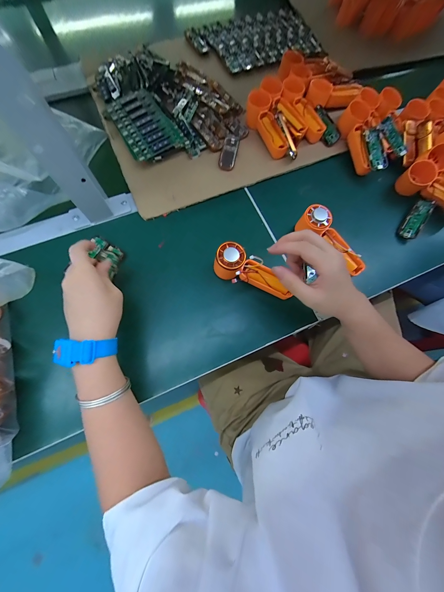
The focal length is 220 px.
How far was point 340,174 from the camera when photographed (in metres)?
0.436

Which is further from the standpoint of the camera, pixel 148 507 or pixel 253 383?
pixel 253 383

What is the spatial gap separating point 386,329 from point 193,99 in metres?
0.556

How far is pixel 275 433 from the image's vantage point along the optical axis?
9.09 inches

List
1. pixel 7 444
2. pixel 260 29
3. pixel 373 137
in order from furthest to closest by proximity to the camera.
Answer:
pixel 260 29
pixel 373 137
pixel 7 444

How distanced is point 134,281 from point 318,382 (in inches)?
13.45

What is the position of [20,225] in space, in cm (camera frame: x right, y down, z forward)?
(-33.1, -11.6, 36.3)

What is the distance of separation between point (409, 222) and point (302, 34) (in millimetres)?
539

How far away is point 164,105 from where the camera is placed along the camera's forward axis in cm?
45.3

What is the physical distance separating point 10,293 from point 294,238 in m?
0.343

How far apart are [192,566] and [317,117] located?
0.641 metres

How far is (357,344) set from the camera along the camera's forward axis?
31.1 cm

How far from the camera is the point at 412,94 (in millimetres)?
658

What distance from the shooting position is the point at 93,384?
9.64 inches

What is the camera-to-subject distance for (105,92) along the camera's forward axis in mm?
445

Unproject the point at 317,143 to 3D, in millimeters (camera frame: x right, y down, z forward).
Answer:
(189, -302, 437)

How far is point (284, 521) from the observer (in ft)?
0.496

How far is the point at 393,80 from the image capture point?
1.905 ft

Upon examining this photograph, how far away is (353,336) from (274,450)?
0.185 meters

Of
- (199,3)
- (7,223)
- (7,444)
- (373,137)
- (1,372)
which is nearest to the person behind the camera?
(7,444)

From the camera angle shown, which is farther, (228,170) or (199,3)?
(199,3)

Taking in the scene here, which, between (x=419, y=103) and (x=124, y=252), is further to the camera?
(x=419, y=103)

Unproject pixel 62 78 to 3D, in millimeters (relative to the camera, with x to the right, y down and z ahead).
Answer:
(-341, -467, 475)
